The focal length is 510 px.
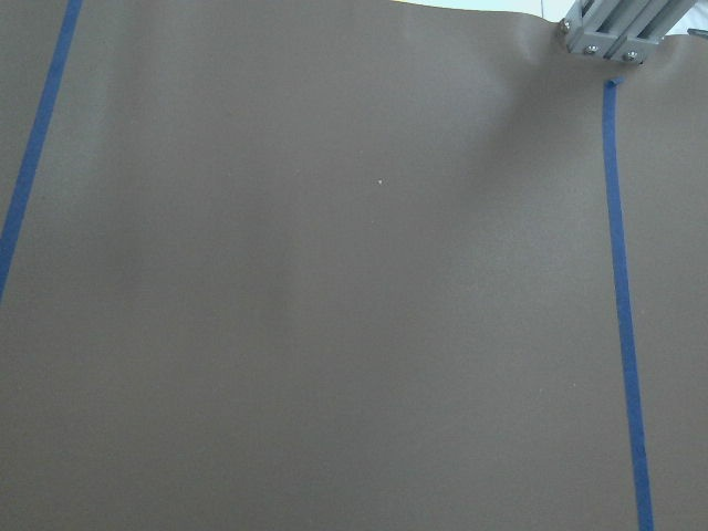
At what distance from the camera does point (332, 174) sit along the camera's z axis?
34.8 centimetres

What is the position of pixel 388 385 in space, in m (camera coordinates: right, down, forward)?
(0.021, 0.072, 0.313)

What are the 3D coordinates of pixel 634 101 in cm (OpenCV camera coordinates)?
(21.4, -12.7, 39.1)

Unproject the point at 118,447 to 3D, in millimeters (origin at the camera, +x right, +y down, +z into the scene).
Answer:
(-132, 101, 289)

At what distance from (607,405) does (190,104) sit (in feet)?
1.11

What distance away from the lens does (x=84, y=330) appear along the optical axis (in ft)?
1.00

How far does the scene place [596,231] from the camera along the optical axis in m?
0.36

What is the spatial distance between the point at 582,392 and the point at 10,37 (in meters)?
0.45

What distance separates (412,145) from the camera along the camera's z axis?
0.36 metres

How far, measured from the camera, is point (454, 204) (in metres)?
0.35

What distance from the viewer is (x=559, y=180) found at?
364mm

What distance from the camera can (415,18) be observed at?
0.39 m

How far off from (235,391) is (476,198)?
20.2 centimetres

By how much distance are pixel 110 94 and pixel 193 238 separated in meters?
0.12

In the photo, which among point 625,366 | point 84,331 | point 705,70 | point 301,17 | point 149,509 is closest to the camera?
point 149,509

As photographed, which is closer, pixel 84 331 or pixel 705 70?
pixel 84 331

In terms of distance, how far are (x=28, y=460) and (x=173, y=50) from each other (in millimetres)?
277

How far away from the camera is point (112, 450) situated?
0.29m

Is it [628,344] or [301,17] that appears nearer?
[628,344]

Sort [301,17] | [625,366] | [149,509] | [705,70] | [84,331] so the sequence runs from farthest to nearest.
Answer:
[705,70] → [301,17] → [625,366] → [84,331] → [149,509]

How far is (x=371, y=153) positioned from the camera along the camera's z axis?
355mm

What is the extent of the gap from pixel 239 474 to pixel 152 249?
146mm

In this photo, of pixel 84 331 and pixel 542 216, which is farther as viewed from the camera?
pixel 542 216
